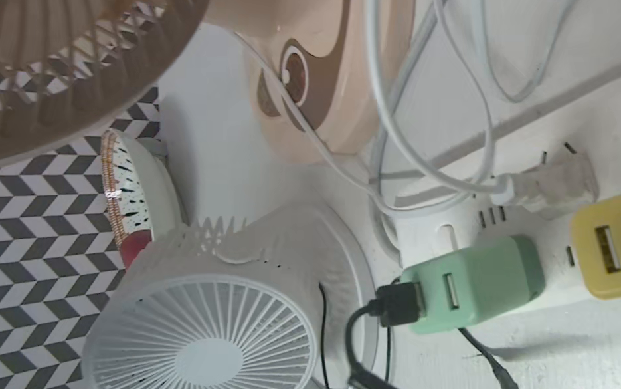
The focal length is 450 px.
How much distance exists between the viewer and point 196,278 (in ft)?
0.829

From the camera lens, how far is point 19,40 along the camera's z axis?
26.1 cm

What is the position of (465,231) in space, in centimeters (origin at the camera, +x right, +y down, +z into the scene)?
(8.1, 1.9, 22.7)

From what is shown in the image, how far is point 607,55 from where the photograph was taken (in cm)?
15.7

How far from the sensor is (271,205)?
403mm

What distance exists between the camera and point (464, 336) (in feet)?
0.759

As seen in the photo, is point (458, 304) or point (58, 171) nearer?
point (458, 304)

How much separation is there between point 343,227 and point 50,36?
18.4 centimetres

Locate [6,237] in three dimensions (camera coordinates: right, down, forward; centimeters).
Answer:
(-32.9, 3.9, 65.2)

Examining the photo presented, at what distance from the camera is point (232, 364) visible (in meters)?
0.282

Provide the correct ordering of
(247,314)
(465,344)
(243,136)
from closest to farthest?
(465,344) < (247,314) < (243,136)

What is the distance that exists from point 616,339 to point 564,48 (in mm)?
119

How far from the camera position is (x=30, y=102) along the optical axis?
26.4 centimetres

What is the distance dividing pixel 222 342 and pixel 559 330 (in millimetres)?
178

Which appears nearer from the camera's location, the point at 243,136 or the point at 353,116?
the point at 353,116

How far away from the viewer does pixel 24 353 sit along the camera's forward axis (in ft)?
2.168

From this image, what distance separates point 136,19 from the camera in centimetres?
26.6

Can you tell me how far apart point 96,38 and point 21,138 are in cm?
5.5

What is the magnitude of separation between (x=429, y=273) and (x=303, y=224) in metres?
0.186

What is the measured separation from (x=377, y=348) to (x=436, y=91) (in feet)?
0.512

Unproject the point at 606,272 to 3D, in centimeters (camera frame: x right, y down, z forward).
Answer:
(9.4, 2.5, 12.6)

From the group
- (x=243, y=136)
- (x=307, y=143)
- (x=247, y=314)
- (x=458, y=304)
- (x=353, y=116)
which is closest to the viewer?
(x=458, y=304)

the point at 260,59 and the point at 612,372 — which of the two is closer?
the point at 612,372
